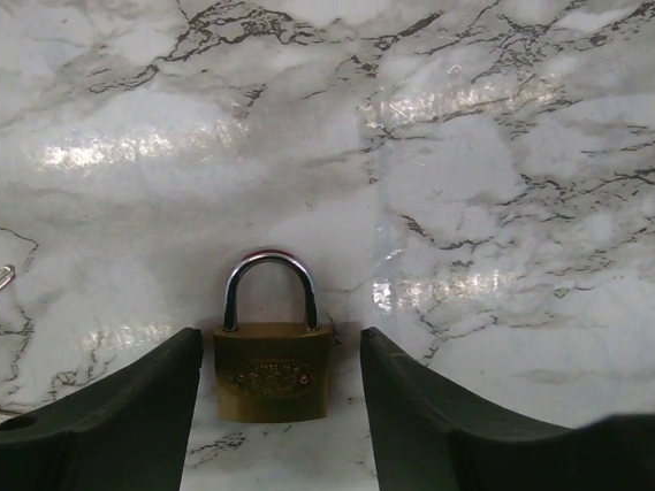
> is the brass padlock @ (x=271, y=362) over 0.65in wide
Yes.
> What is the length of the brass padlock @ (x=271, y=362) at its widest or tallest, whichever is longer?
2.3in.
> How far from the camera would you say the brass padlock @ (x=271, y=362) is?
5.8in.
